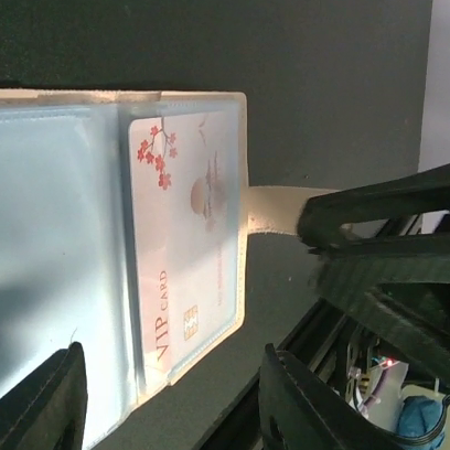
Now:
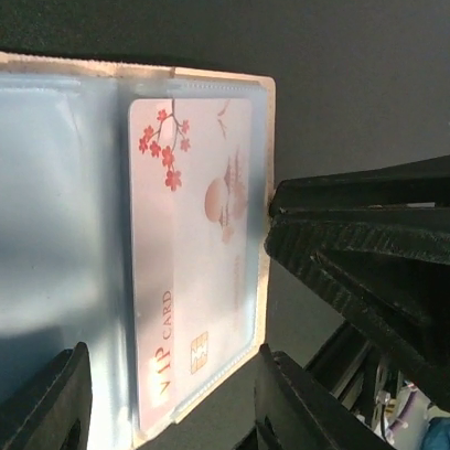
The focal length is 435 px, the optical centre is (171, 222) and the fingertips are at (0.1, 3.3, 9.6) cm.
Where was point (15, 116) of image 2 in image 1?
[46, 138]
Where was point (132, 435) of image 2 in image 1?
[137, 393]
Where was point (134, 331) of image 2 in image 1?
[138, 303]
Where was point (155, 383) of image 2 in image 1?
[155, 347]
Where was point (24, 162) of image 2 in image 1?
[53, 173]
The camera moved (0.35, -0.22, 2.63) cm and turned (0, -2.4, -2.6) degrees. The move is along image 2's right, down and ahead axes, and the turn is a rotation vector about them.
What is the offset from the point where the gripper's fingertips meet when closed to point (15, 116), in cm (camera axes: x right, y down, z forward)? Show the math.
Match in image 1: (46, 138)
Lens distortion: small
Corrected for the turn = (46, 138) rotated by (0, 2.4, 2.6) degrees = (69, 134)
Parallax in x = 69 − 15 = 54 px
Pixels from centre = 69 − 171 = -102 px
Depth = (focal length × move right − pixels from centre × move ahead) / parallax = (435 × 0.35 − (-102) × 2.63) / 54 = (152.25 − (-268.26)) / 54 = 420.51 / 54 = 7.8 cm
Right of the camera = (x − centre x) × depth / focal length = (15 − 171) × 7.8 / 435 = -2.8 cm
Down from the camera = (y − centre y) × depth / focal length = (116 − 222) × 7.8 / 435 = -1.9 cm
Offset = (right, down, depth) − fingertips = (-2.8, -1.9, 7.8) − (0.1, 3.3, 9.6) = (-2.9, -5.2, -1.8) cm
If I closed now, would that point be between the fingertips? no
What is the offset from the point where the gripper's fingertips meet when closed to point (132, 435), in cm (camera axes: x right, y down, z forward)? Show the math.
Match in image 1: (137, 393)
Lens distortion: small
Corrected for the turn = (137, 393) rotated by (0, 2.4, 2.6) degrees = (148, 391)
Parallax in y = 391 − 435 = -44 px
Pixels from centre = 391 − 222 = 169 px
Depth = (focal length × move down − pixels from centre × move ahead) / parallax = (435 × (-0.22) − 169 × 2.63) / (-44) = (-95.7 − 444.47) / (-44) = -540.17 / (-44) = 12.3 cm
Right of the camera = (x − centre x) × depth / focal length = (132 − 171) × 12.3 / 435 = -1.1 cm
Down from the camera = (y − centre y) × depth / focal length = (435 − 222) × 12.3 / 435 = 6.0 cm
Offset = (right, down, depth) − fingertips = (-1.1, 6.0, 12.3) − (0.1, 3.3, 9.6) = (-1.2, 2.7, 2.7) cm
If I closed now, would that point be between the fingertips? no
